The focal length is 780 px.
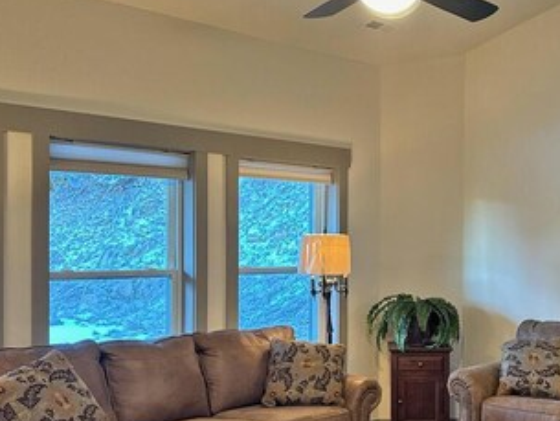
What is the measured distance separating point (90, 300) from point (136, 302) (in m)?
0.31

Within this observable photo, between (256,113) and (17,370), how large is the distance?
2.40 meters

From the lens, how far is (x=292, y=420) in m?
4.40

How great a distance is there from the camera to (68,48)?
4666mm

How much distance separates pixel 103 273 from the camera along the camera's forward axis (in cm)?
494

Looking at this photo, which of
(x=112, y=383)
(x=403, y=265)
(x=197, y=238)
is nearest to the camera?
(x=112, y=383)

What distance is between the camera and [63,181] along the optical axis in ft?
15.7

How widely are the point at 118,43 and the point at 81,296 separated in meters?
1.51

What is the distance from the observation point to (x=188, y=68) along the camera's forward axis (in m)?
5.16

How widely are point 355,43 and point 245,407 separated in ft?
8.90

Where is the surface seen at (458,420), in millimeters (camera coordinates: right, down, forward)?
(1114, 1317, 4764)

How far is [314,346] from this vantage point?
489 centimetres

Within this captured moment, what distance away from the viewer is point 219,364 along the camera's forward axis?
15.5 feet

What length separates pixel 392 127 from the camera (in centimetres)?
625

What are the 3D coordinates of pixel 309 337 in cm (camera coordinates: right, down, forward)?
(23, 98, 603)

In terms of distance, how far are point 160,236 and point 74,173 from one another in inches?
27.4

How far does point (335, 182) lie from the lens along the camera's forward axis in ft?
19.7

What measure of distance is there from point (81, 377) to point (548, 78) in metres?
3.70

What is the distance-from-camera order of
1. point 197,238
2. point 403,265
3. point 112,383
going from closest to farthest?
1. point 112,383
2. point 197,238
3. point 403,265

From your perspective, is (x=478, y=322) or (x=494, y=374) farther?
(x=478, y=322)

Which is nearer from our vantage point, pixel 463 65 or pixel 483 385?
pixel 483 385

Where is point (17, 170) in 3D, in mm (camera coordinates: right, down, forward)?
(-1381, -207, 4474)

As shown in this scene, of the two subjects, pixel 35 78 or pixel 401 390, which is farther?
pixel 401 390
